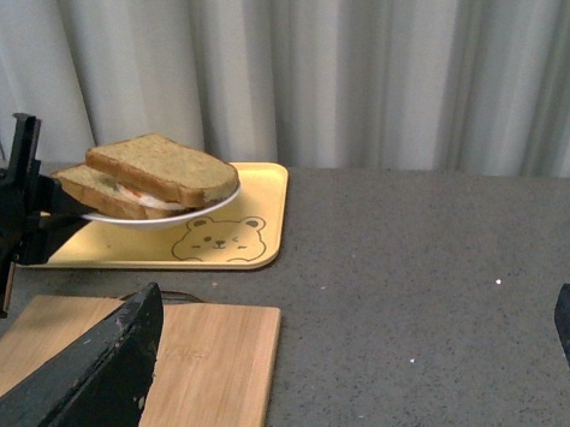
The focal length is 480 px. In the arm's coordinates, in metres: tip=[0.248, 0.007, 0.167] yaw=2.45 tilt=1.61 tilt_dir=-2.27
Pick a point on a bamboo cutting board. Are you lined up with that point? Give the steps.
Bamboo cutting board: pixel (208, 393)
Where the gripper would land if lowered straight down: below the picture
Gap right in the picture ≈ -0.093 m
Gap up in the picture ≈ 0.171 m
Picture right, in the arm's axes = (cos(yaw), sin(yaw)) = (cos(2.45), sin(2.45)) = (-0.770, 0.638)
Picture up, in the arm's axes = (-sin(yaw), cos(yaw)) = (-0.638, -0.770)
Move = gap right × picture right + gap up × picture up = -0.093 × (-0.770, 0.638) + 0.171 × (-0.638, -0.770) = (-0.037, -0.191) m
Goal = tip + move = (0.248, 0.007) + (-0.037, -0.191) = (0.211, -0.184) m
Length of the move = √((-0.037)² + (-0.191)²) = 0.195 m
Lined up (within 0.02 m)? 0.195 ≥ 0.02, so no
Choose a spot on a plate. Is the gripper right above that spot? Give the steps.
Plate: pixel (136, 224)
Where the gripper would land if lowered straight down: below the picture
Gap right in the picture ≈ -0.178 m
Gap up in the picture ≈ 0.309 m
Picture right, in the arm's axes = (cos(yaw), sin(yaw)) = (cos(2.45), sin(2.45)) = (-0.770, 0.638)
Picture up, in the arm's axes = (-sin(yaw), cos(yaw)) = (-0.638, -0.770)
Move = gap right × picture right + gap up × picture up = -0.178 × (-0.770, 0.638) + 0.309 × (-0.638, -0.770) = (-0.060, -0.351) m
Goal = tip + move = (0.248, 0.007) + (-0.060, -0.351) = (0.188, -0.344) m
Length of the move = √((-0.060)² + (-0.351)²) = 0.356 m
Lined up (within 0.02 m)? 0.356 ≥ 0.02, so no
